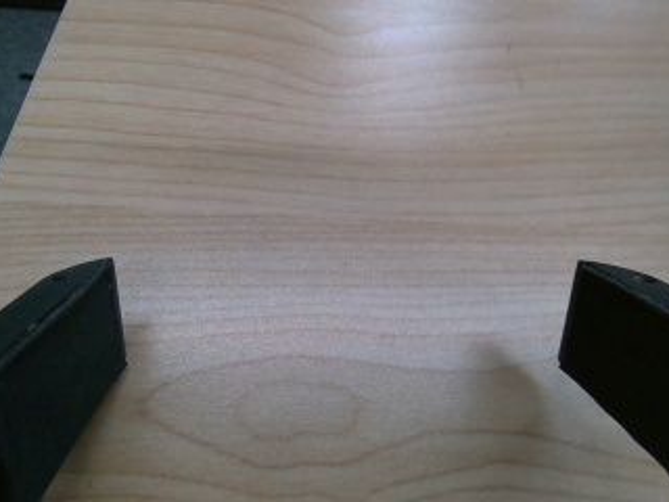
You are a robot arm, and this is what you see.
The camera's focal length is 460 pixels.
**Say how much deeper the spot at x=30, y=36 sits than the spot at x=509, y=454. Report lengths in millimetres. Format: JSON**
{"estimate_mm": 920}

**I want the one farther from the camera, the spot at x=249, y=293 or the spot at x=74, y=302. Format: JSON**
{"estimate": "spot at x=249, y=293"}

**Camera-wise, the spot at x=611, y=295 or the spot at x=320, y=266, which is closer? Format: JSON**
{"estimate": "spot at x=611, y=295"}

